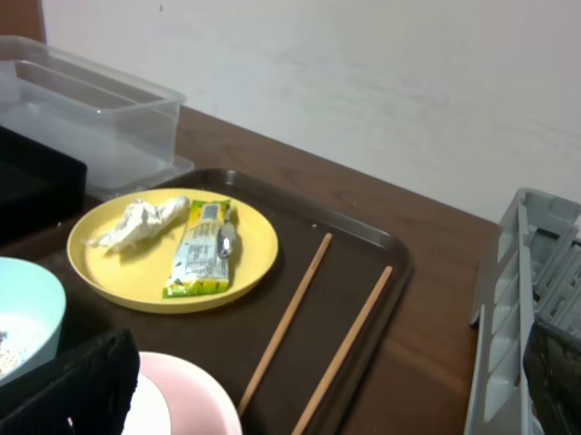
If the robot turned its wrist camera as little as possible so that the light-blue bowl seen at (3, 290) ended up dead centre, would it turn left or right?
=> left
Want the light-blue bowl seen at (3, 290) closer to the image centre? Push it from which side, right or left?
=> left
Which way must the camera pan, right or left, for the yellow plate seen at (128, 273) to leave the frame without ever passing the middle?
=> right
